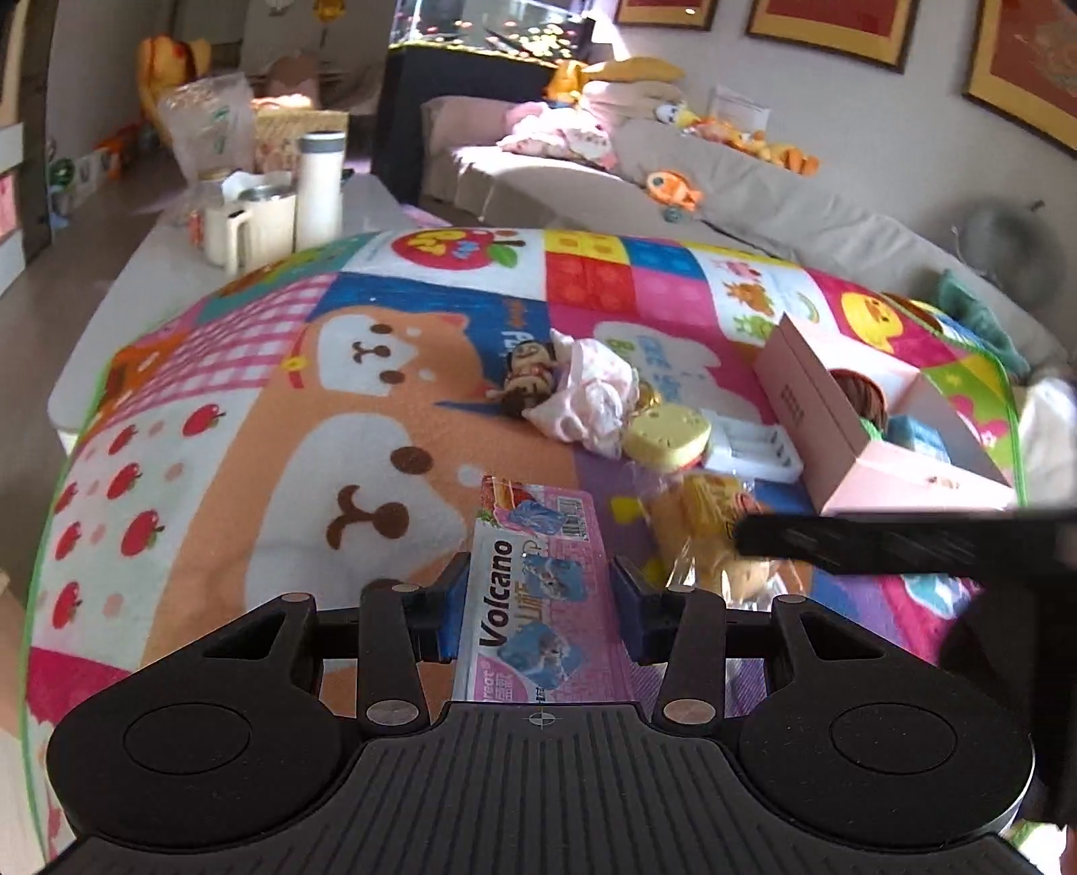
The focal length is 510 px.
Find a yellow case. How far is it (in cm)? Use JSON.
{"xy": [664, 439], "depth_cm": 28.6}
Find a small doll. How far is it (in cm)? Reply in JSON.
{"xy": [532, 381], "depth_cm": 30.2}
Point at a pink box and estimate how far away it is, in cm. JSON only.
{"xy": [850, 472], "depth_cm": 28.1}
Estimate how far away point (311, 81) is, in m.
2.62
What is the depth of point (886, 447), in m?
0.27
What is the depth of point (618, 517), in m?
0.27
